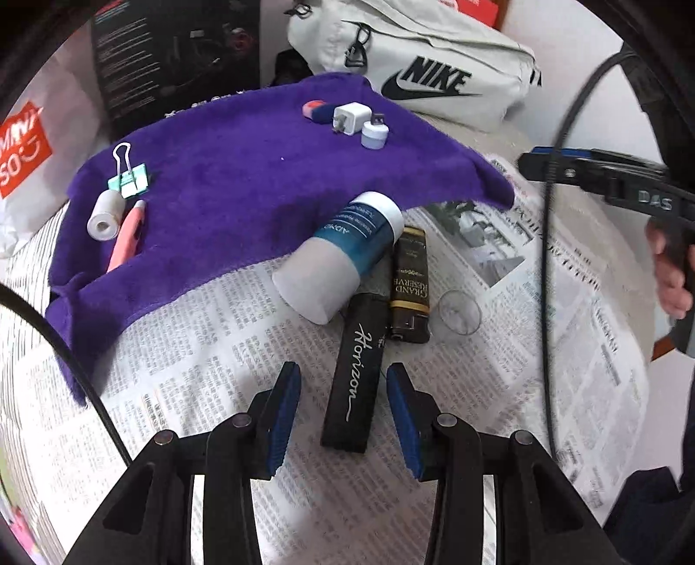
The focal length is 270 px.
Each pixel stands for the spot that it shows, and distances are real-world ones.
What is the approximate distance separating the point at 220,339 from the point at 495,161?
12.64 inches

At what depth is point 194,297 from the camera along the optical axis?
0.451ft

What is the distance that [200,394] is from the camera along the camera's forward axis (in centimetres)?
11.4

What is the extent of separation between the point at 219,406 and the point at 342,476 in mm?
67

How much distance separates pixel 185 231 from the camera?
154 millimetres

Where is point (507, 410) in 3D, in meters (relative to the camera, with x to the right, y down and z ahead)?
(0.092, 0.061, 0.120)

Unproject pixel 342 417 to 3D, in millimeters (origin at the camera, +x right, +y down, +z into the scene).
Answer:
(0, 50, 107)

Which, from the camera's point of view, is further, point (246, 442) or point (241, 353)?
point (241, 353)

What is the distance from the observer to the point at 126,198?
0.162 metres

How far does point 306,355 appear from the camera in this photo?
0.130 m

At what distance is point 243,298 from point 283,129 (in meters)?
0.193

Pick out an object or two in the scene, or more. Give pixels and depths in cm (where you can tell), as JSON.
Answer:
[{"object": "pink pen", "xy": [126, 241], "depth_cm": 13.1}, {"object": "gold-label lighter", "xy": [411, 285], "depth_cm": 14.5}, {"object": "teal bottle", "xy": [343, 257], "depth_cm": 11.9}, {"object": "black Horizon case", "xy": [356, 383], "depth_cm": 11.5}, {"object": "clear round lid", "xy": [459, 307]}]

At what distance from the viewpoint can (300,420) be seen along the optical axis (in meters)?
0.115

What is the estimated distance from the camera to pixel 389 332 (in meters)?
0.134

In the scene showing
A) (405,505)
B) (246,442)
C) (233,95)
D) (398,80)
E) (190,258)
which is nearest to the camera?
(246,442)

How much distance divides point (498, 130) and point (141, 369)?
557 mm

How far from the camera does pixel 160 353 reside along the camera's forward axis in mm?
120

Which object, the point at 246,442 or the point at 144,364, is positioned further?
the point at 144,364
